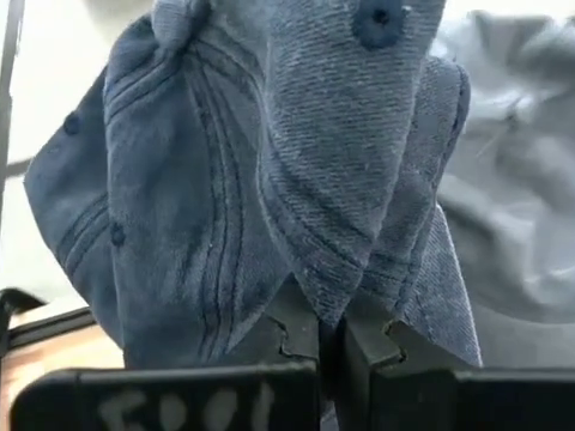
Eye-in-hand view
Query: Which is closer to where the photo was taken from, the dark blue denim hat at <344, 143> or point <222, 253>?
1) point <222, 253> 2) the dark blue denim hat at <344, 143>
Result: 2
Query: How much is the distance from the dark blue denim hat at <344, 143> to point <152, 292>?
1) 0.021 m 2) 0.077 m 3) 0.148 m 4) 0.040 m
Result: 2
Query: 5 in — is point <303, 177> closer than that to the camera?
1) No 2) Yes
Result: 2
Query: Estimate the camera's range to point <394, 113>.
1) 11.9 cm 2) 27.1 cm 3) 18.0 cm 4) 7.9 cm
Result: 4
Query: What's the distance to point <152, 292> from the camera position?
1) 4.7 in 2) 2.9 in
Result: 1
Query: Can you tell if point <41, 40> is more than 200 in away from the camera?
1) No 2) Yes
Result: 1
